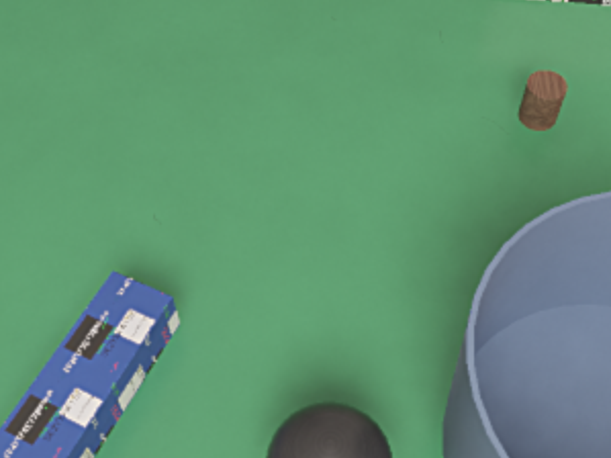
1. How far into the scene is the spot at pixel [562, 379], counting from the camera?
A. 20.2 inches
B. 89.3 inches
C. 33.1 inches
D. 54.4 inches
A.
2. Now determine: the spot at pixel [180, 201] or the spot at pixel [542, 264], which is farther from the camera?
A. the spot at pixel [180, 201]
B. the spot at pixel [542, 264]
A.
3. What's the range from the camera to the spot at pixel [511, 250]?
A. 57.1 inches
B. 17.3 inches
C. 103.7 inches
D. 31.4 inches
B.
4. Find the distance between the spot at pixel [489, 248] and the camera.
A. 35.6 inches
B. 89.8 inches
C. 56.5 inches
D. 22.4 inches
D.
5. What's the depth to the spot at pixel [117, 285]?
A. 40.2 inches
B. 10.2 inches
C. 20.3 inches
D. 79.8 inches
C.
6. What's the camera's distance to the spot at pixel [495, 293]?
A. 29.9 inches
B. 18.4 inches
B.
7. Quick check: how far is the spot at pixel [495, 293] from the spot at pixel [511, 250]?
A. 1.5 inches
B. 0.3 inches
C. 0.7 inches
A.
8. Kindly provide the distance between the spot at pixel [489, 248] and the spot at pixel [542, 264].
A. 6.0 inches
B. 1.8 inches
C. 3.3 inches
C.
